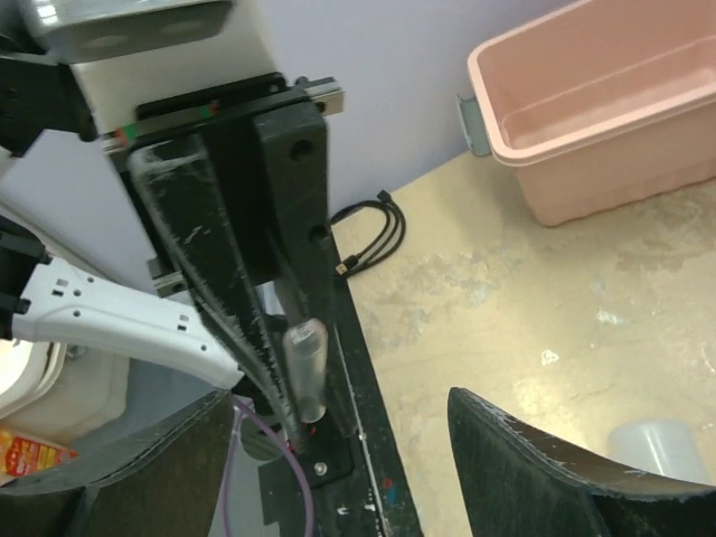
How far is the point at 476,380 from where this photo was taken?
51.3 cm

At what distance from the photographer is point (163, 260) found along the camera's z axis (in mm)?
200

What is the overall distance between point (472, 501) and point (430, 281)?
0.503 m

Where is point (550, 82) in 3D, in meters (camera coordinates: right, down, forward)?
(0.240, -0.232, 0.613)

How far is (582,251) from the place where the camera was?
542mm

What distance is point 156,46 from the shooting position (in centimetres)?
12.7

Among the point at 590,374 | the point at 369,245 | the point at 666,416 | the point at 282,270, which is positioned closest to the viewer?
the point at 282,270

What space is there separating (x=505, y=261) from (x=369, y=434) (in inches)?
10.00

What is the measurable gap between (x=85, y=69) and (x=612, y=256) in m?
0.526

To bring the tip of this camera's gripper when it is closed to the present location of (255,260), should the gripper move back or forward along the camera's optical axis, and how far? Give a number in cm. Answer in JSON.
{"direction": "forward", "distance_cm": 4.0}

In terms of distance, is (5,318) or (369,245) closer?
(5,318)

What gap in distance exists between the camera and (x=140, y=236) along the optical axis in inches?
27.16

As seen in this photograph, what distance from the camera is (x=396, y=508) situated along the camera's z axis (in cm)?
47.5

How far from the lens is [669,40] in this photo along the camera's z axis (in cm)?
57.7

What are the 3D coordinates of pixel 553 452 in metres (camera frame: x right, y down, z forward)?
(0.035, 0.033, 0.087)

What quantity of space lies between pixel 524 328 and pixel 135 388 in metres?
0.575

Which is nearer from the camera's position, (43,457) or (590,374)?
(590,374)

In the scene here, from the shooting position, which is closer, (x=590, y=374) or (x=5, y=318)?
(x=5, y=318)

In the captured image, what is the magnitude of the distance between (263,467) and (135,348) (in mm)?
225

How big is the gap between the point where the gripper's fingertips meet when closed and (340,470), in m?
0.408

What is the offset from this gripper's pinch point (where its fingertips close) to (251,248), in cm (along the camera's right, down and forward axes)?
(-3.4, -4.5, 3.7)

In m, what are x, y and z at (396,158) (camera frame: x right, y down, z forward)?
(0.056, -0.161, 0.718)

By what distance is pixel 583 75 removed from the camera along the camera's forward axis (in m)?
0.607

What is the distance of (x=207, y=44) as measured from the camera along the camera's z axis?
13.5 centimetres

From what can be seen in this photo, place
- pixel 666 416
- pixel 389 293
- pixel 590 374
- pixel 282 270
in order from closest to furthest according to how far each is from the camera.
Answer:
pixel 282 270 < pixel 666 416 < pixel 590 374 < pixel 389 293

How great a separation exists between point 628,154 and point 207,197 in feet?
1.485

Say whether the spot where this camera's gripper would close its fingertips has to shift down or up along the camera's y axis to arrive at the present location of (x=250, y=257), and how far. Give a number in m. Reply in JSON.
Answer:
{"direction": "up", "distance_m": 0.042}
